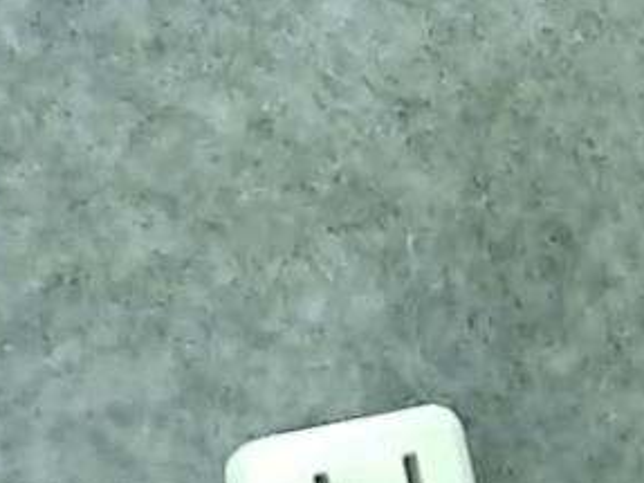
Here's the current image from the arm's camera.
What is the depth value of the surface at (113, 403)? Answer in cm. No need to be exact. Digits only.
14
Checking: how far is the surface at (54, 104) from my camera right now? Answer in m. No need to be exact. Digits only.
0.15
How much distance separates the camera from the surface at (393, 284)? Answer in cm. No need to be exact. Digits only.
16
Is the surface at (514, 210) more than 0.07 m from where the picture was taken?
Yep.
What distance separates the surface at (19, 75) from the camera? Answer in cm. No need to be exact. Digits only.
15
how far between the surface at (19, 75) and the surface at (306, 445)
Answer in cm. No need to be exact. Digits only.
7
